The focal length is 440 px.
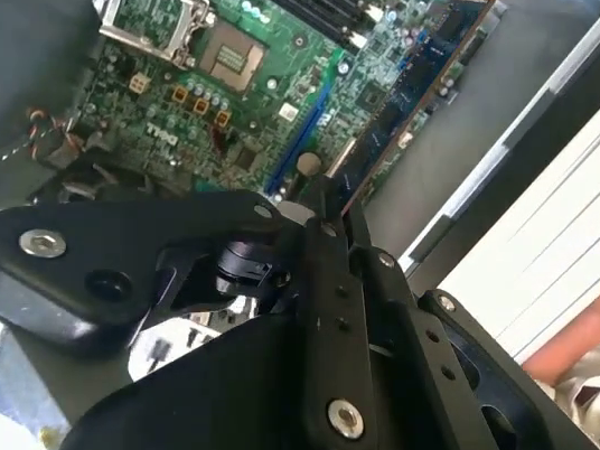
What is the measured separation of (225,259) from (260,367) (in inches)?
1.46

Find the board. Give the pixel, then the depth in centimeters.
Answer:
(238, 106), 35.4 centimeters

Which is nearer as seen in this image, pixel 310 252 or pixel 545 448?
pixel 545 448

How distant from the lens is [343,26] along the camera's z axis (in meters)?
0.317

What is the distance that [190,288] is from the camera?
10.2 centimetres

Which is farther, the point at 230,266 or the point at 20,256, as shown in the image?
the point at 230,266

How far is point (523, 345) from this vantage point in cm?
51.5

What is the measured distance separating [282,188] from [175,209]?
0.931 feet

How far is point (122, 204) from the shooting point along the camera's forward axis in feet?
0.296

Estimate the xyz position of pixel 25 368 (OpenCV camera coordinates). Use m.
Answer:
(-0.040, 0.021, 0.066)

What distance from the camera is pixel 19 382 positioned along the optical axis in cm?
6.8

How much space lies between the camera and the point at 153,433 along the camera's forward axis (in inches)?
2.24

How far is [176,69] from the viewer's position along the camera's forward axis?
341 millimetres

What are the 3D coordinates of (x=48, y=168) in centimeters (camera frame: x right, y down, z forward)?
(-17.6, -4.0, 31.5)

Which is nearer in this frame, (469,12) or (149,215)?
(149,215)

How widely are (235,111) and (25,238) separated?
0.983ft

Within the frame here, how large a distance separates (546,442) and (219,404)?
61mm

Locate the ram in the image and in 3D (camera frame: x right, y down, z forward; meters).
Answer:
(420,82), at (0.036, -0.043, 0.131)

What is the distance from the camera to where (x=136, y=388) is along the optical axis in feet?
0.203
